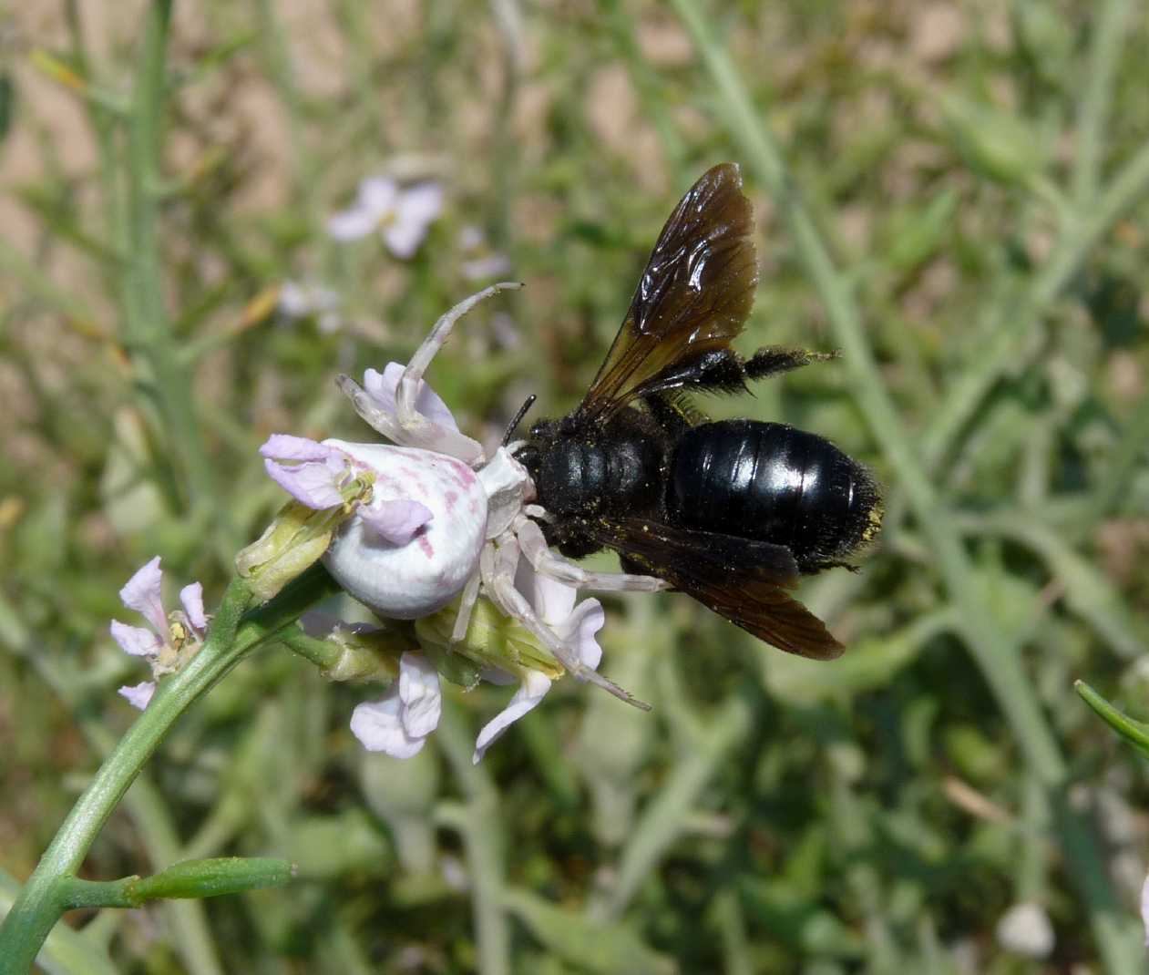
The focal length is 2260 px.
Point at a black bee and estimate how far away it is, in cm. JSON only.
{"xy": [694, 463], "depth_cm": 13.3}
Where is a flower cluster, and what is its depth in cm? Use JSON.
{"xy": [401, 564], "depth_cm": 10.9}
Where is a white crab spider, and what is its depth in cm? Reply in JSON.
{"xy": [500, 506], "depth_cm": 12.2}
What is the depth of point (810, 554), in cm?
13.4
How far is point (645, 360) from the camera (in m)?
0.14
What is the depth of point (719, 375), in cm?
14.5
